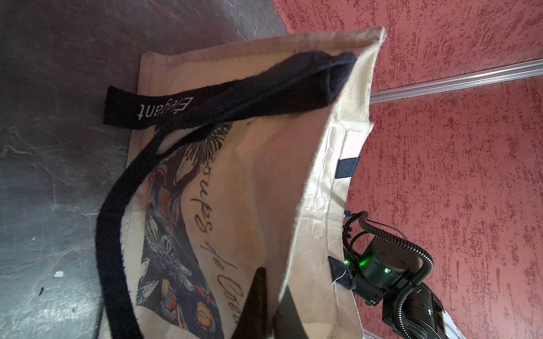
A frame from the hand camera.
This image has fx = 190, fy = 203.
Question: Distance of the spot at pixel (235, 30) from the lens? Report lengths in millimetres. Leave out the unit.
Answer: 371

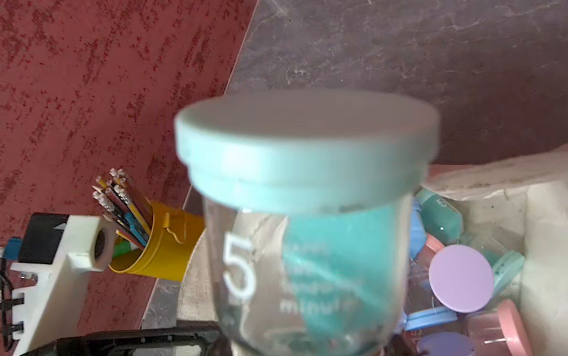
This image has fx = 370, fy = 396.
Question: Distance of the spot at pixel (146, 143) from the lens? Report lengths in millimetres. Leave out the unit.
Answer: 641

